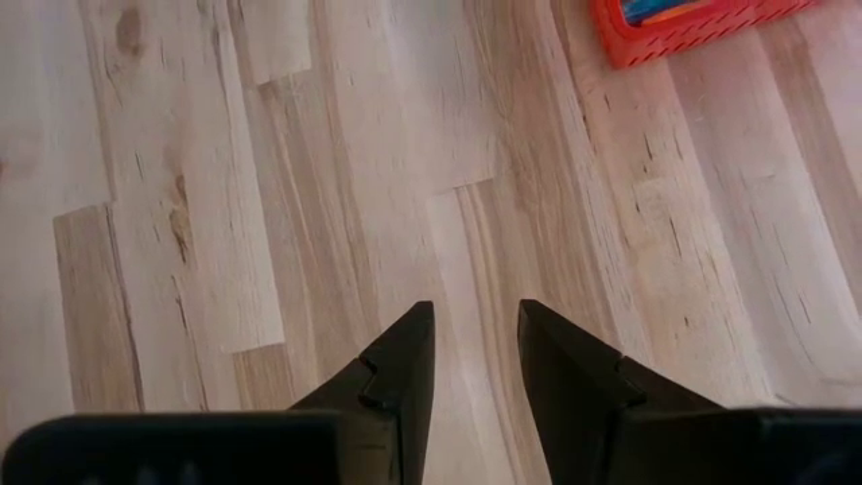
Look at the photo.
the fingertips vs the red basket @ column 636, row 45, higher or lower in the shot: lower
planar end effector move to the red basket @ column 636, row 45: 7.4 cm right, 7.0 cm up
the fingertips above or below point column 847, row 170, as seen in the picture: below
